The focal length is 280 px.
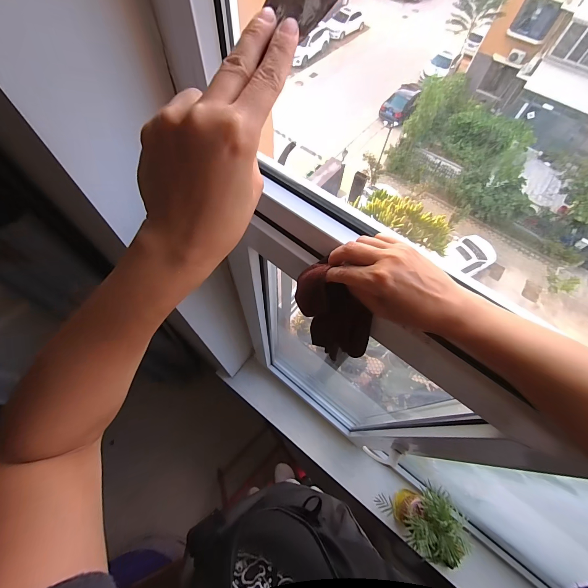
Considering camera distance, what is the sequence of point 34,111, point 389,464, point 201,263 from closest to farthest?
point 201,263 < point 34,111 < point 389,464

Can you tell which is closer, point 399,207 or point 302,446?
point 399,207

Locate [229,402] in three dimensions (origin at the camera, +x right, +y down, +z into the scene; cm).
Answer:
(-44.5, 74.5, 195.1)

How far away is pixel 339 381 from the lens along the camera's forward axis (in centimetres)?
115.6

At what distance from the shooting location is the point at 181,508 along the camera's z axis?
5.302 ft

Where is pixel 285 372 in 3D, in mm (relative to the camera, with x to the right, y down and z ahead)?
(-34, 324, 1178)

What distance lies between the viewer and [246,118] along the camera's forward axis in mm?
157

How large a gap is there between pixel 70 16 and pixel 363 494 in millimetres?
1360

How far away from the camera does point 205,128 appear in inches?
5.93

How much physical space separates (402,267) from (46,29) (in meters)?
0.34

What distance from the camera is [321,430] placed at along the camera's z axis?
3.765ft

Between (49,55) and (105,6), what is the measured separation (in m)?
0.06

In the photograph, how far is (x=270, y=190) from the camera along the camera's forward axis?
341mm

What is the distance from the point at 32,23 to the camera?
211 mm

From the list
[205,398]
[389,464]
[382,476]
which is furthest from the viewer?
[205,398]

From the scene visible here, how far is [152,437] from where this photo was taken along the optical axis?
1.77 meters

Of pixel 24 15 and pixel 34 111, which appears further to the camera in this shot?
pixel 34 111

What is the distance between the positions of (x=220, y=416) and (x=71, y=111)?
76.69 inches

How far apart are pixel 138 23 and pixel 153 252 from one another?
23.5cm

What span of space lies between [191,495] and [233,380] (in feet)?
3.29

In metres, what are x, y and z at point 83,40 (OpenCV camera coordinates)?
(-0.177, -0.213, 0.238)

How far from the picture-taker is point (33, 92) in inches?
9.00

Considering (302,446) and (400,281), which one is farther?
(302,446)
